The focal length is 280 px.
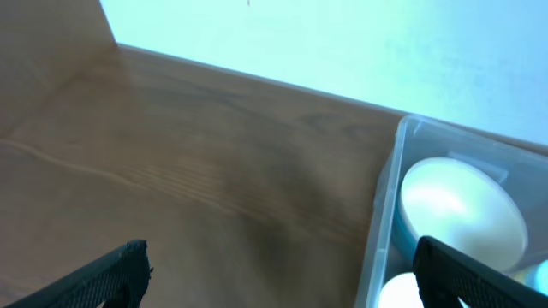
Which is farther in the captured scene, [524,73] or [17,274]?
[524,73]

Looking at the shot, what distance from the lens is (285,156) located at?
0.528m

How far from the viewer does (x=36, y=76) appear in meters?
0.550

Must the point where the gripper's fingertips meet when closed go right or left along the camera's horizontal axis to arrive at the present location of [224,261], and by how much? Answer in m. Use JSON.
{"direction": "left", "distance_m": 0.073}

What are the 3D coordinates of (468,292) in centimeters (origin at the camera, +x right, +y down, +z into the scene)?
(5.0, 3.5, 7.1)

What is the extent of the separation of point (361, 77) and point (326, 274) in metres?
0.411

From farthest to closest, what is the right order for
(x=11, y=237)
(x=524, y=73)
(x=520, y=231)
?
(x=524, y=73), (x=11, y=237), (x=520, y=231)

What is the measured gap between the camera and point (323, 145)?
0.551 meters

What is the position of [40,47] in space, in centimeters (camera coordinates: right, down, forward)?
(-46.3, -21.0, 54.1)

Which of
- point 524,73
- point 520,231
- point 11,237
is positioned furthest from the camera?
point 524,73

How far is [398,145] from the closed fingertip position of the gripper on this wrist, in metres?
0.344

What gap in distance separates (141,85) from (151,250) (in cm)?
37.6

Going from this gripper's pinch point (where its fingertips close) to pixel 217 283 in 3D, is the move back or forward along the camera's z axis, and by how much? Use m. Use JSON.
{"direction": "forward", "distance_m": 0.290}

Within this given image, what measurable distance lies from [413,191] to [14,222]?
60.2cm

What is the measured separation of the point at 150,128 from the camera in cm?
53.8

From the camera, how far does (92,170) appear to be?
0.473 meters

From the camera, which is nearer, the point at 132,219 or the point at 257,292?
the point at 257,292

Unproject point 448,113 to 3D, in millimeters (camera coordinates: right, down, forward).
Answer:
(383, -91, 613)

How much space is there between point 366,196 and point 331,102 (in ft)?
0.788

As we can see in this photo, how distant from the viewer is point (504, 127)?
1.984 feet

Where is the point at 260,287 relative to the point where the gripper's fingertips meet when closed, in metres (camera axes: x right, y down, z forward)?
(-0.020, 0.152, 0.292)

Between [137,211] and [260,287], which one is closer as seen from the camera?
[260,287]

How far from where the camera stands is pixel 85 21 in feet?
1.984

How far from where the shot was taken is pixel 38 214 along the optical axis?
41.9cm

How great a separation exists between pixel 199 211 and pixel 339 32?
424 millimetres

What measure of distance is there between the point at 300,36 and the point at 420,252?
1.796ft

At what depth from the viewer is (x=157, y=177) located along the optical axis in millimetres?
476
